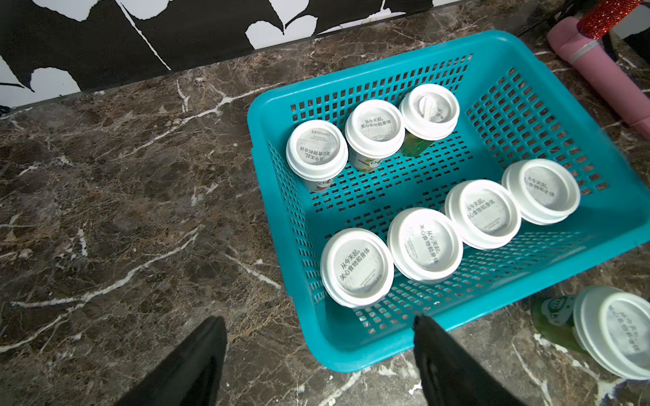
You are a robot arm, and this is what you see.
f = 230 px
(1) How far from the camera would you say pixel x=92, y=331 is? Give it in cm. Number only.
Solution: 27
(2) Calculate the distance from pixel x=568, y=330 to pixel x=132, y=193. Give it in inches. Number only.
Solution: 21
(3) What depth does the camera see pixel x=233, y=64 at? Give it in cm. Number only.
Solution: 41
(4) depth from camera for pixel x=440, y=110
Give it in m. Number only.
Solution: 0.29
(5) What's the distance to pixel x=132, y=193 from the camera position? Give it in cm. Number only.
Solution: 33
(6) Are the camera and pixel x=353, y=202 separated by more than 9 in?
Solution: yep
